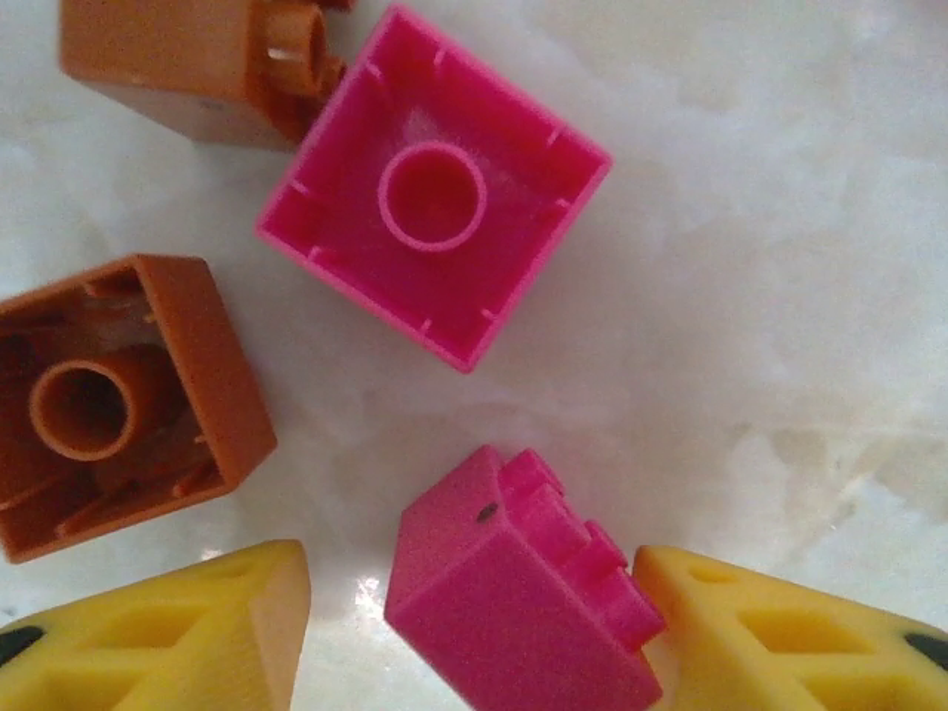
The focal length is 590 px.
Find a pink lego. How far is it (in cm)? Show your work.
Position in the image: (433, 191)
Endpoints: (322, 114), (541, 265)
Size in pixels = √((541 − 322)² + (265 − 114)²) = 266 px
True size ≈ 3.1 cm
Depth = focal length × true size / size in pixels = 590 × 3.1 / 266 = 6.9 cm
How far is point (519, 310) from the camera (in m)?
0.095
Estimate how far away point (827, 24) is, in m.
0.089
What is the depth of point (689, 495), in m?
0.101
